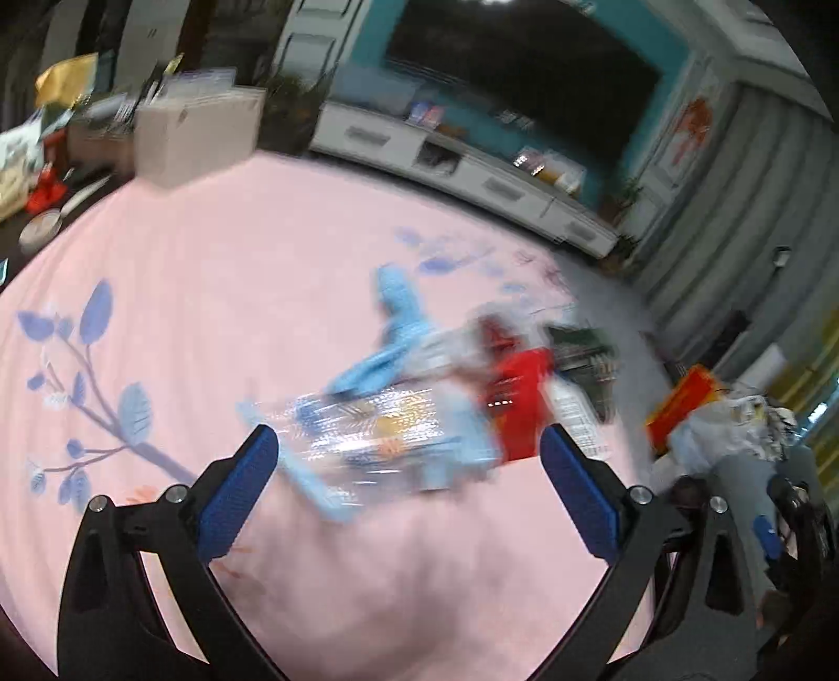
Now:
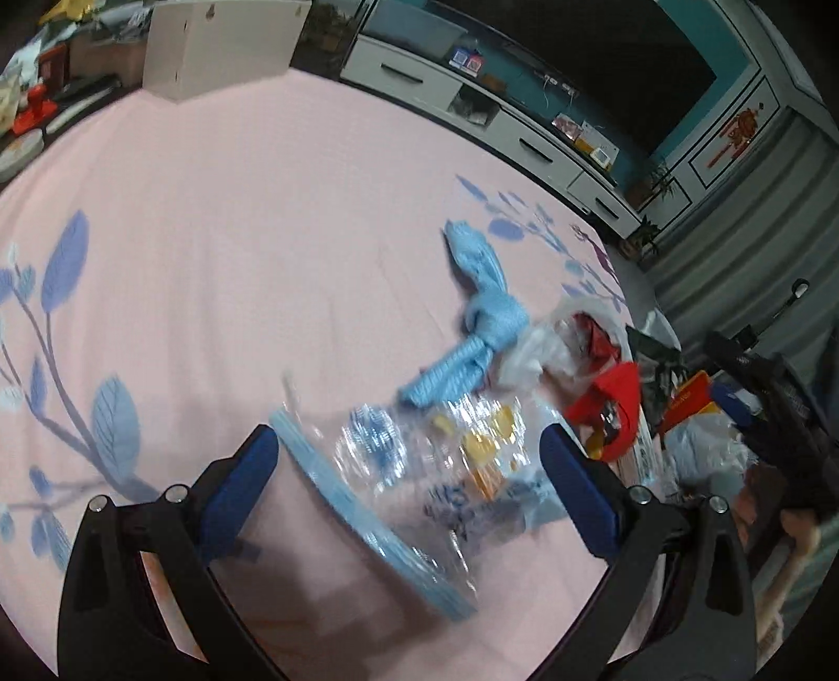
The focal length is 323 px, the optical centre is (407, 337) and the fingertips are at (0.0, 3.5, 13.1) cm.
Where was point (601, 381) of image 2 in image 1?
[506, 367]
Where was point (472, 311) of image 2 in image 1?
[388, 326]
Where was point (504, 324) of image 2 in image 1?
[412, 333]
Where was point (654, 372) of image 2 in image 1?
[582, 357]
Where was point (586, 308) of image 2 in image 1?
[494, 311]
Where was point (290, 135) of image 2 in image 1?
[257, 215]
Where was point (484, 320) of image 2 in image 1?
[398, 332]
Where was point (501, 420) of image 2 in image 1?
[414, 404]
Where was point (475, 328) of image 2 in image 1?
[393, 338]
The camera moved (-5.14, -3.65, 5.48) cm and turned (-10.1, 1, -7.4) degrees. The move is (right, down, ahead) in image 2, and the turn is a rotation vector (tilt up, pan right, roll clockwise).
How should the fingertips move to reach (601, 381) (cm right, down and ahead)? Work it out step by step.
Match in image 1: (506, 367)
Lens distortion: too large to triangulate
Depth: about 16.4 cm
Right of the camera: about 11.4 cm
Down from the camera: about 2.6 cm
From the fingertips = (right, down, depth) - fingertips = (11.4, 2.6, 16.4) - (0.0, 3.5, 13.1) = (11.4, -0.9, 3.3) cm
If I closed now, would that point be between the fingertips? no
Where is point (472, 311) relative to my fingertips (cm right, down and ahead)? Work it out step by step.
Match in image 1: (388, 326)
Lens distortion: small
Without the rotation = (388, 326) rotated by (10.1, -1, 7.4) degrees = (387, 265)
Parallax in x = 387 - 472 = -85 px
Pixels from centre = 387 - 407 = -20 px
Depth = (focal length * move right - pixels from centre * move ahead) / parallax = (323 * (-5.14) - (-20) * 5.48) / (-85) = (-1660.22 - (-109.6)) / (-85) = -1550.62 / (-85) = 18.2 cm
Right of the camera = (x - centre x) * depth / focal length = (472 - 407) * 18.2 / 323 = 3.7 cm
Down from the camera = (y - centre y) * depth / focal length = (311 - 337) * 18.2 / 323 = -1.5 cm
From the fingertips = (right, down, depth) - fingertips = (3.7, -1.5, 18.2) - (0.0, 3.5, 13.1) = (3.7, -5.0, 5.1) cm
If I closed now, would that point be between the fingertips? no
